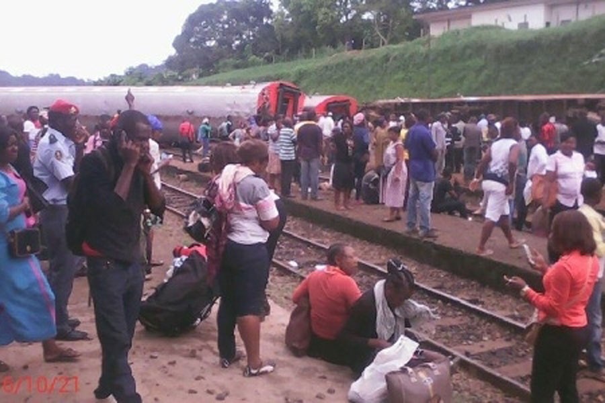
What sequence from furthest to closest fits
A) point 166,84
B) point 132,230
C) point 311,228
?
point 166,84 → point 311,228 → point 132,230

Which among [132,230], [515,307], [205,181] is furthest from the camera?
[205,181]

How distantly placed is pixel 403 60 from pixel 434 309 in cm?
3177

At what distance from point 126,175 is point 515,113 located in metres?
21.0

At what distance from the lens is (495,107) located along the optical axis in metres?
24.5

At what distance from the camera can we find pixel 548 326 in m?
4.71

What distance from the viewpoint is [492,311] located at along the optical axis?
27.8ft

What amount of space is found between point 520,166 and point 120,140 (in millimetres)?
8946

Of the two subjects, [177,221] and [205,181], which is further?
[205,181]

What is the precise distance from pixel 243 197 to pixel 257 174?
228 millimetres

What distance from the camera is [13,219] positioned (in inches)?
195

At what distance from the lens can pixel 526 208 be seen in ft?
40.0

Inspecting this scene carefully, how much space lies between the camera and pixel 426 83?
119 feet

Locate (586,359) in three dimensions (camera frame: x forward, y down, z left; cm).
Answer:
(645, 131, -234)

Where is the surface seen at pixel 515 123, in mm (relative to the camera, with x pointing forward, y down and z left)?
(9383, -933, -2564)

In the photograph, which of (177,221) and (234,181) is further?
(177,221)

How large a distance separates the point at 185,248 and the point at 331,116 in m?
17.3

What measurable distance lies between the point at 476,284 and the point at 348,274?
156 inches

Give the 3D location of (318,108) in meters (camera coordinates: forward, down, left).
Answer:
(27.92, -3.33, -0.59)

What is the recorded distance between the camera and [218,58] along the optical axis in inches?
2766

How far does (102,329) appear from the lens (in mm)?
4457

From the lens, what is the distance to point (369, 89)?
1575 inches

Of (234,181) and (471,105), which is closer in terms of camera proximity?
(234,181)
